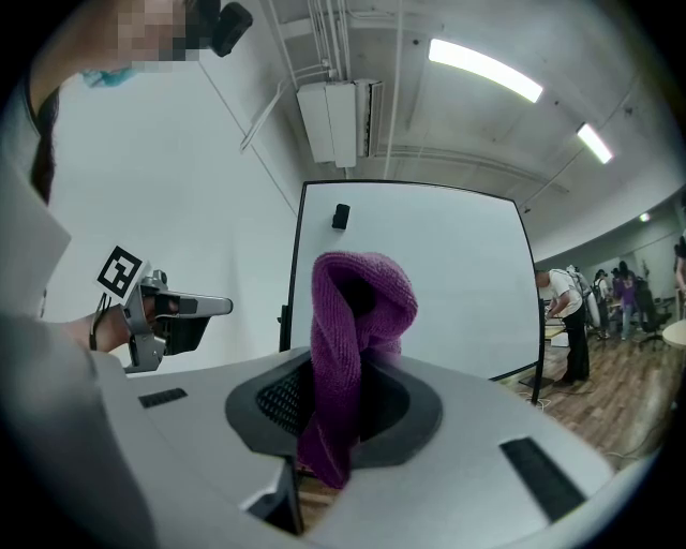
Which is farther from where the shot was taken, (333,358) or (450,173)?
(450,173)

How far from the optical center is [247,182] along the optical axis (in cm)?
89.7

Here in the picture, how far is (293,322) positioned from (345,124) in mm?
1836

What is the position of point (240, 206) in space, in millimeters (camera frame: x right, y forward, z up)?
(-614, 862, 398)

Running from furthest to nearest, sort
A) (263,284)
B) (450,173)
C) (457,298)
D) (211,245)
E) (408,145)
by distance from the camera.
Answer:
(450,173) → (408,145) → (263,284) → (211,245) → (457,298)

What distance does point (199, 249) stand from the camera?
0.598 m

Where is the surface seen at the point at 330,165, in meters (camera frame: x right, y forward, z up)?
(-0.170, 2.390, 1.741)

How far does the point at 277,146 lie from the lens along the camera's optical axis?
1277mm

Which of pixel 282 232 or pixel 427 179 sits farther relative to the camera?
pixel 427 179

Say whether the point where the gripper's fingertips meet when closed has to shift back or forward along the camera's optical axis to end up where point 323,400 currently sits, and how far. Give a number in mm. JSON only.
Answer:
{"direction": "back", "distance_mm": 30}

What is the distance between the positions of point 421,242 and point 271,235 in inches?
43.85

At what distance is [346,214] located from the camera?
61.4cm

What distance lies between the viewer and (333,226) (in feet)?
2.031

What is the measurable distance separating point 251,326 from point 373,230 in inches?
37.72

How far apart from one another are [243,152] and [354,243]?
961mm

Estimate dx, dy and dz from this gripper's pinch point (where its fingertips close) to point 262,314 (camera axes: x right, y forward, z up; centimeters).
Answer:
(-57.2, 99.3, -26.4)

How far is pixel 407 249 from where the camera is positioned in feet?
1.994

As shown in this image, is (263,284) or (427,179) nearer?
(263,284)

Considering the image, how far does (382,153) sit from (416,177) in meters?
0.976

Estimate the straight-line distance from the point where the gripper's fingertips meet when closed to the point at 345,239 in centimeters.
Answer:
55.4

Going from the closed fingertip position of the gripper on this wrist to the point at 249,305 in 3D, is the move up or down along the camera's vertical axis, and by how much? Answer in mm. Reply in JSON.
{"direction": "down", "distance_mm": 166}

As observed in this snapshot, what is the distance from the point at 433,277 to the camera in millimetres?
577

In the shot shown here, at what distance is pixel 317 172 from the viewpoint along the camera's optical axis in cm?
241.5

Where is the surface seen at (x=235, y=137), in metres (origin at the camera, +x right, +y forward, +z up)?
(-0.636, 0.704, 0.805)

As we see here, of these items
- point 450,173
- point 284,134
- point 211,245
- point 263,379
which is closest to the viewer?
point 263,379

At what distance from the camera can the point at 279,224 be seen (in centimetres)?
137.6

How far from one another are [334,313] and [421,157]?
2.947 m
